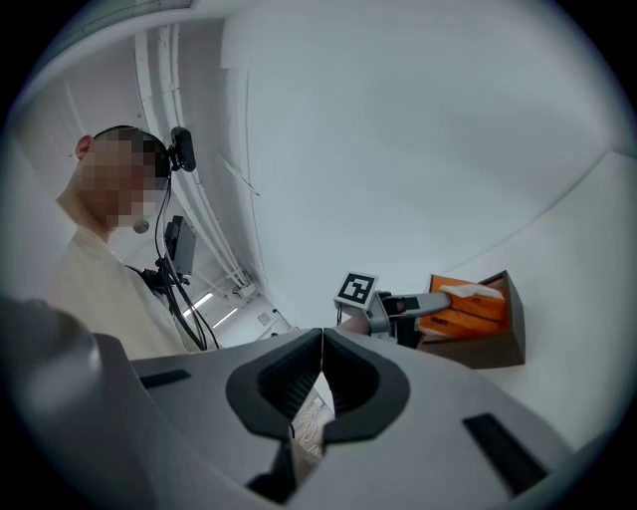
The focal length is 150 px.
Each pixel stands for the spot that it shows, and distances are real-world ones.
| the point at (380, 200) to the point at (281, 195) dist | 75.1 cm |
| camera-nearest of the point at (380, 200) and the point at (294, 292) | the point at (380, 200) |
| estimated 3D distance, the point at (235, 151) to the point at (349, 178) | 123.0 cm |
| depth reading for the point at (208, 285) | 375.1 cm |
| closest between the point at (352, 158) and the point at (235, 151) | the point at (352, 158) |
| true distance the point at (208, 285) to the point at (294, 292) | 315.4 cm |
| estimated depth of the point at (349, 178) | 61.7 cm |
